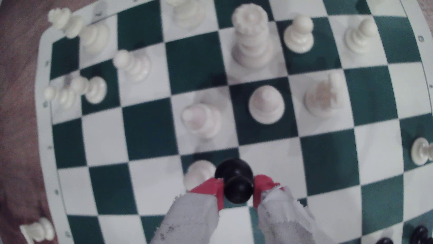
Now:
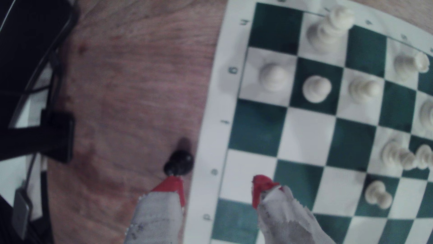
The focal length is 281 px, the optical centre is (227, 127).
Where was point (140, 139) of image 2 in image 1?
[19, 179]
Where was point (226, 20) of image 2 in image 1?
[38, 68]
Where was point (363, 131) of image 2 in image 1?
[150, 109]
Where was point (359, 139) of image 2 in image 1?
[149, 119]
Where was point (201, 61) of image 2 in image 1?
[31, 106]
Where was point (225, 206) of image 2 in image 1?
[71, 220]
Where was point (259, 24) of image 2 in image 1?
[55, 59]
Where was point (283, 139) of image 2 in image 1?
[84, 147]
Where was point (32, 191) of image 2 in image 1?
out of view
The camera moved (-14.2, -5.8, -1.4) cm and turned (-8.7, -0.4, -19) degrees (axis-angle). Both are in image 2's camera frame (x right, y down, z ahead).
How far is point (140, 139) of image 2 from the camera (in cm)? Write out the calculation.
In image 1: (19, 179)
Lens distortion: too large to triangulate
Estimated depth: about 21.4 cm
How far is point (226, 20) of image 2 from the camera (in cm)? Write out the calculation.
In image 1: (38, 68)
Lens distortion: too large to triangulate
Estimated depth: about 19.6 cm
